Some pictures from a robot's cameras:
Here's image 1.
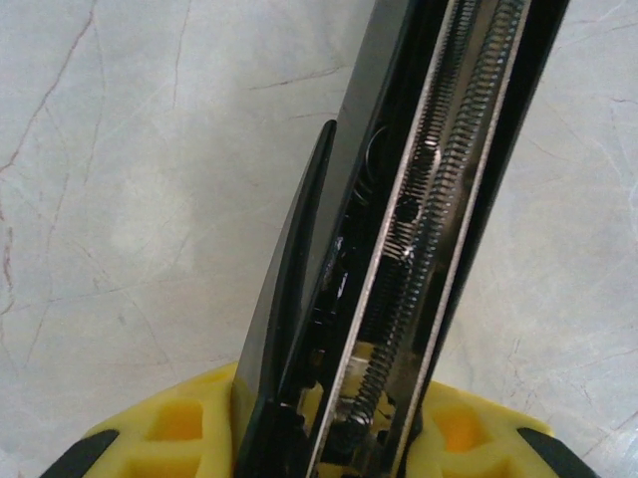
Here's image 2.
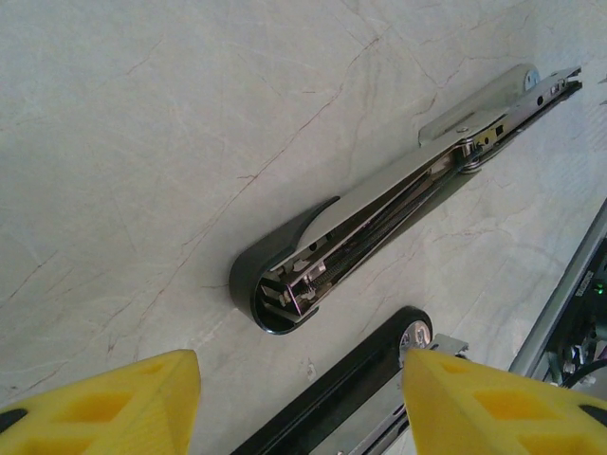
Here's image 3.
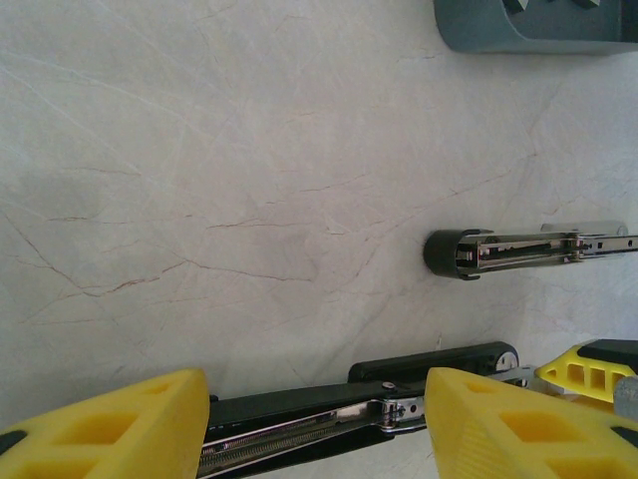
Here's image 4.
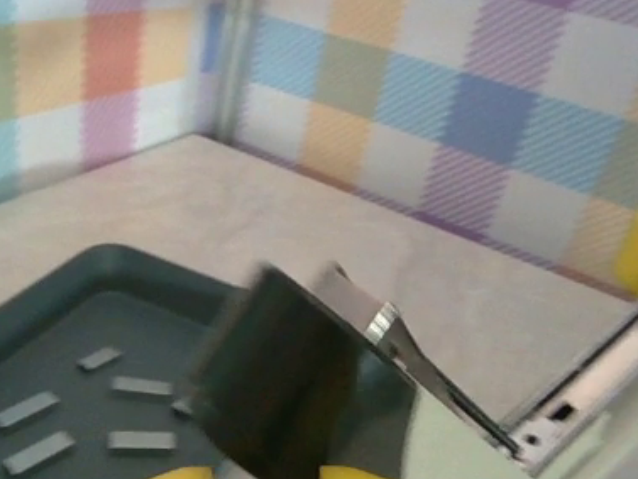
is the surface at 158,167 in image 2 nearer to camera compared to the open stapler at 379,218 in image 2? yes
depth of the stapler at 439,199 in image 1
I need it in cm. about 5.4 centimetres
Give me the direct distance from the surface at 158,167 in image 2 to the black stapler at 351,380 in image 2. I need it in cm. about 12.9 centimetres
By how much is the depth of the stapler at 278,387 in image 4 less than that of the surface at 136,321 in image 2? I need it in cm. 3.3 centimetres
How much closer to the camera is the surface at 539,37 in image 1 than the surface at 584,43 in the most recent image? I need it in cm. 66.4 centimetres
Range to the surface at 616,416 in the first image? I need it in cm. about 12.9 centimetres
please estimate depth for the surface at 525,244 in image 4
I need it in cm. about 80.8 centimetres
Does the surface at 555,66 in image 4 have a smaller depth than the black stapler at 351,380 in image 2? no
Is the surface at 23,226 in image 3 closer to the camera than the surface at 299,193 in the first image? no
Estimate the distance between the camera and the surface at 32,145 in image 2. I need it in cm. about 10.0 centimetres
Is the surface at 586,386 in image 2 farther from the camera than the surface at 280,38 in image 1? yes
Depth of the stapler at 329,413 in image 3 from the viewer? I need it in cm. about 16.6 centimetres
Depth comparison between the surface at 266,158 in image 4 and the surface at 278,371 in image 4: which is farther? the surface at 266,158 in image 4
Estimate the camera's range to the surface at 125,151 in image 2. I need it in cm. about 11.5 centimetres
